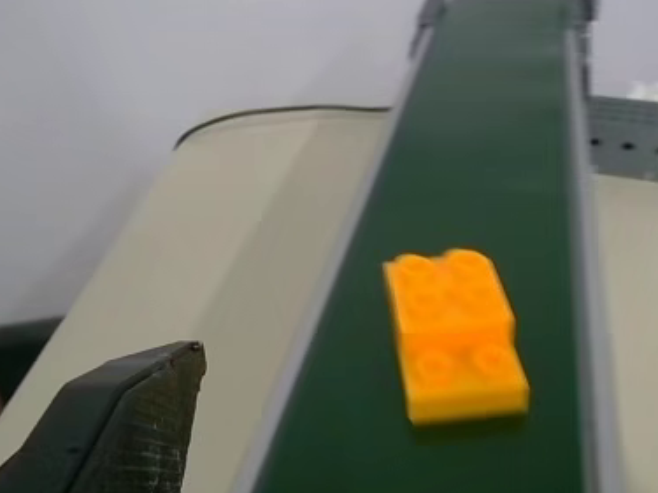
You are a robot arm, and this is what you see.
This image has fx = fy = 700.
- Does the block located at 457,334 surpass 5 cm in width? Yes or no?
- No
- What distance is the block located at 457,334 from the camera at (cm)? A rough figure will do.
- Roughly 19 cm
